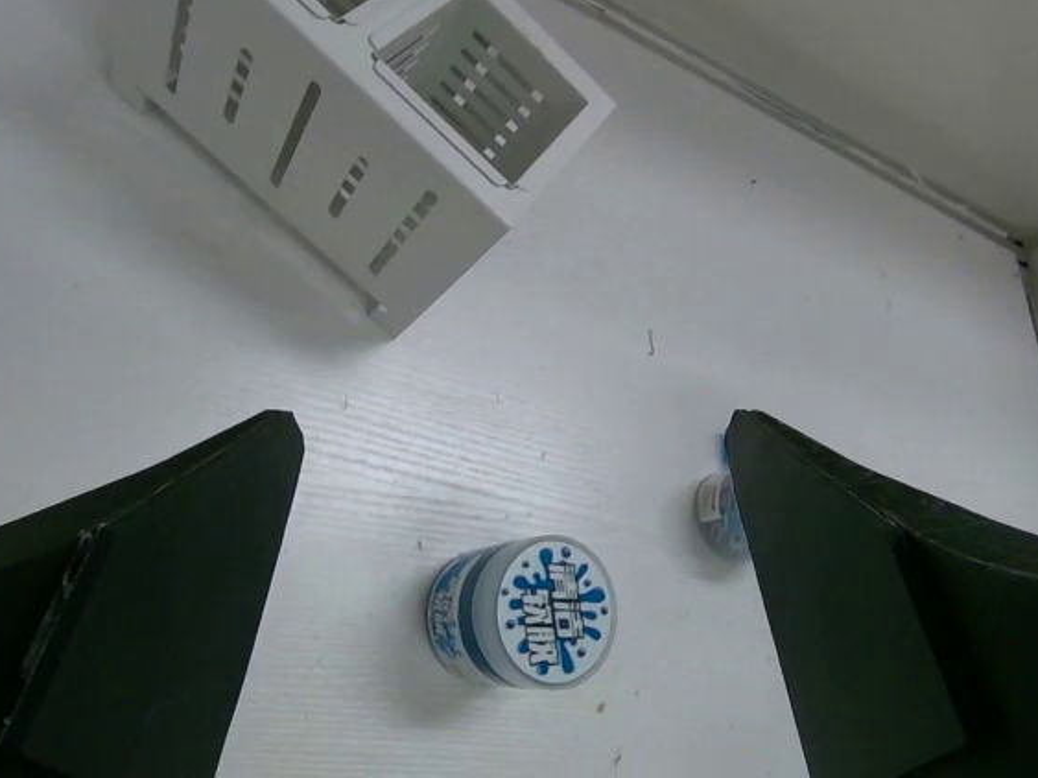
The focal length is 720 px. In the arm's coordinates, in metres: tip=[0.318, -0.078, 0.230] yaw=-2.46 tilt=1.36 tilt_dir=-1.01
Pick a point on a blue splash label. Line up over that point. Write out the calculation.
Blue splash label: at (526, 618)
Where the gripper would land: (282, 561)
Gap right in the image ~ 0.087 m
Gap up in the image ~ -0.026 m
Image right, in the arm's axes = (cos(yaw), sin(yaw)) = (cos(-2.46), sin(-2.46)) = (-0.777, -0.630)
Image up, in the arm's axes = (-sin(yaw), cos(yaw)) = (0.630, -0.777)
Move = gap right * image right + gap up * image up = 0.087 * (-0.777, -0.630) + (-0.026) * (0.630, -0.777) = (-0.084, -0.035) m
Target = tip + move = (0.318, -0.078) + (-0.084, -0.035) = (0.234, -0.113) m
Distance to move = sqrt((-0.084)**2 + (-0.035)**2) = 0.091 m
Already lined up (within 0.02 m)? 0.091 >= 0.02, so no
